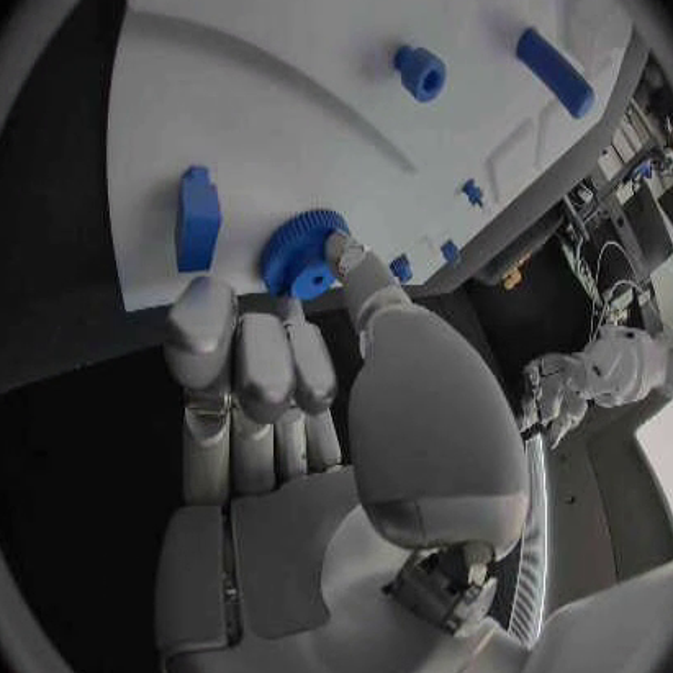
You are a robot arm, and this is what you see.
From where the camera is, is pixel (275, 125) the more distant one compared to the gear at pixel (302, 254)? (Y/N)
N

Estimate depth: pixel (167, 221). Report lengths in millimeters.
76 millimeters

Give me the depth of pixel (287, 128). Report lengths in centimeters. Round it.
7 centimeters

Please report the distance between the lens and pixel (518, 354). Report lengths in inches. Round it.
90 inches

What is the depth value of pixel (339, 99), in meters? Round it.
0.07 meters

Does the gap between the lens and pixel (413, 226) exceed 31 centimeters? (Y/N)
N

